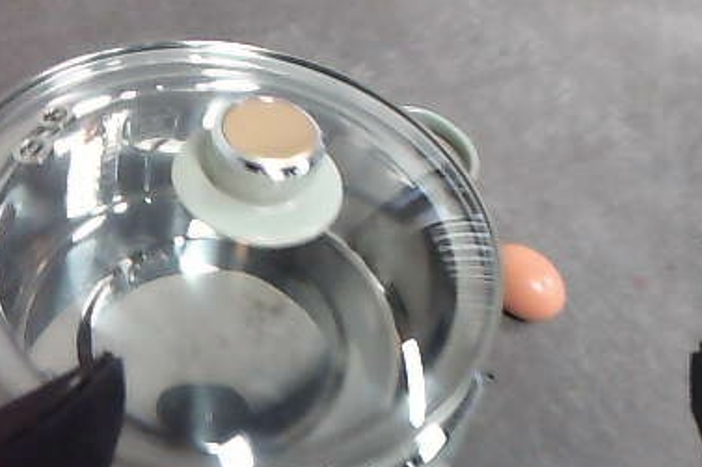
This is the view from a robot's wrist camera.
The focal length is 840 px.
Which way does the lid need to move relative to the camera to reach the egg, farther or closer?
Farther

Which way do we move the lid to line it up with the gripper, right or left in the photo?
Right

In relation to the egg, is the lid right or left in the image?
Left

